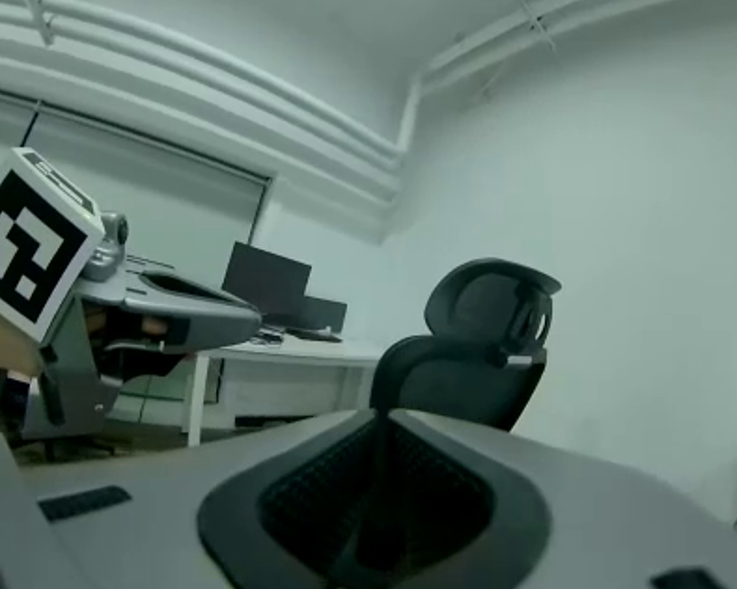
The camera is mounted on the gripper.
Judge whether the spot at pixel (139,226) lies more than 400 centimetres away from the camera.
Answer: No
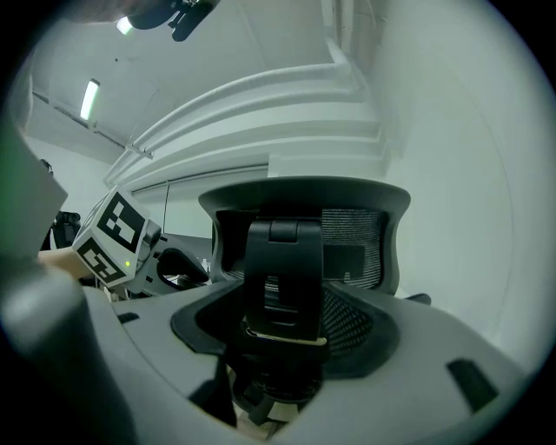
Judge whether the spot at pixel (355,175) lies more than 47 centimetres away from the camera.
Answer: Yes
